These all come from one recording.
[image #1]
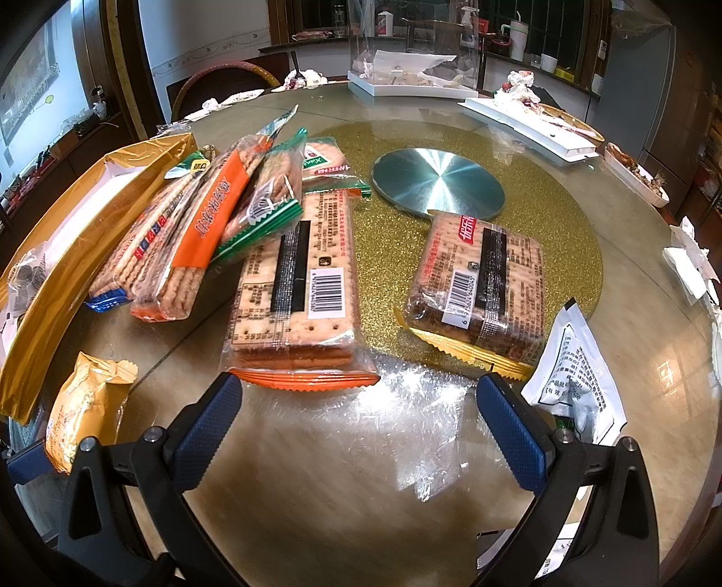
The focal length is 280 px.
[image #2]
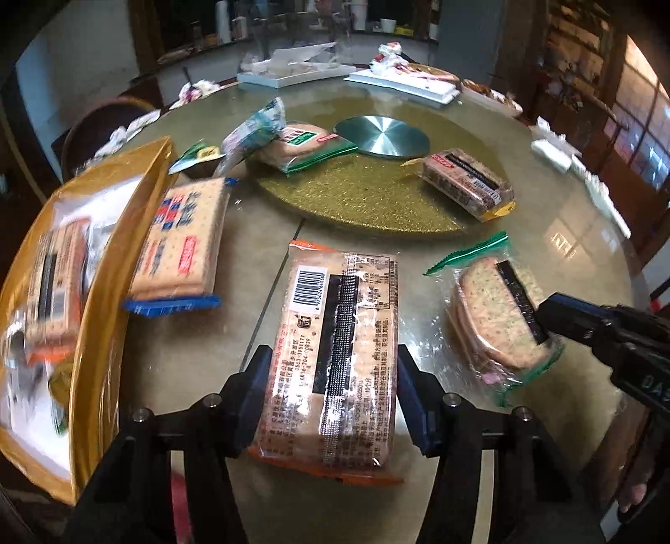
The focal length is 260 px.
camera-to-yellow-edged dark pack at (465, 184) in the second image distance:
18.5 cm
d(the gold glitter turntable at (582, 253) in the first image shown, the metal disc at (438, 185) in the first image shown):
13.9 cm
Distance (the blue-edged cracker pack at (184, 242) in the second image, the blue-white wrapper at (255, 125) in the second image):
14.4 cm
